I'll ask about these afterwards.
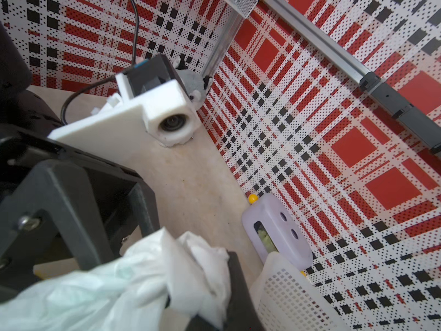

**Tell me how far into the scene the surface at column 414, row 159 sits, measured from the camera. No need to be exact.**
roughly 15 inches

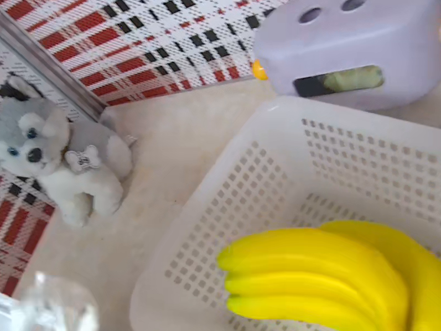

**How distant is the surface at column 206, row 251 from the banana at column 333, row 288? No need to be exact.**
roughly 6 inches

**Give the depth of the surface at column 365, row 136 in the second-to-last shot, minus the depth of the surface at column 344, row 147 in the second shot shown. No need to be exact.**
3 inches

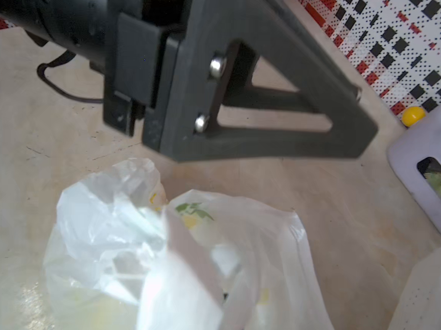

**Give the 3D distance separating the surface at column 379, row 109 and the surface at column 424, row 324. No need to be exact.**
roughly 15 inches

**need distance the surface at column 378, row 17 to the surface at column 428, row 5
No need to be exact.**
roughly 3 inches

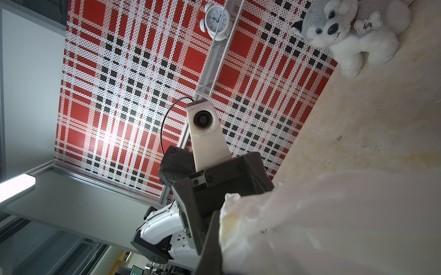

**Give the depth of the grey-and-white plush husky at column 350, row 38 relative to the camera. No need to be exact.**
roughly 15 inches

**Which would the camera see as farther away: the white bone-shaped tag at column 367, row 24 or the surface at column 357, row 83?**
the surface at column 357, row 83

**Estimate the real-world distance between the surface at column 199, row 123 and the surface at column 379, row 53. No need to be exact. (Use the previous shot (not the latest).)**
roughly 23 inches

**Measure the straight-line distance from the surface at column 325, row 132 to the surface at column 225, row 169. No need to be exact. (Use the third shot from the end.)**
roughly 4 inches

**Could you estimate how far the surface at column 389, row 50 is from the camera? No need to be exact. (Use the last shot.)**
roughly 14 inches

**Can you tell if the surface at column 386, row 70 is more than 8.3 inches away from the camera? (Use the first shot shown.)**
yes

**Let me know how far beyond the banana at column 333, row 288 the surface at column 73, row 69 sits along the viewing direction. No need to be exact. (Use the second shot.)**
roughly 19 inches

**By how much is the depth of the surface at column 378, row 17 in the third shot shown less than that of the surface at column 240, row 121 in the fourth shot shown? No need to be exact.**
6 inches

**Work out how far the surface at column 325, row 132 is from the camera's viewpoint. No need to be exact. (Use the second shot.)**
roughly 15 inches

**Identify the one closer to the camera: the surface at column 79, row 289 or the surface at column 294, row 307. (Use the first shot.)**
the surface at column 79, row 289

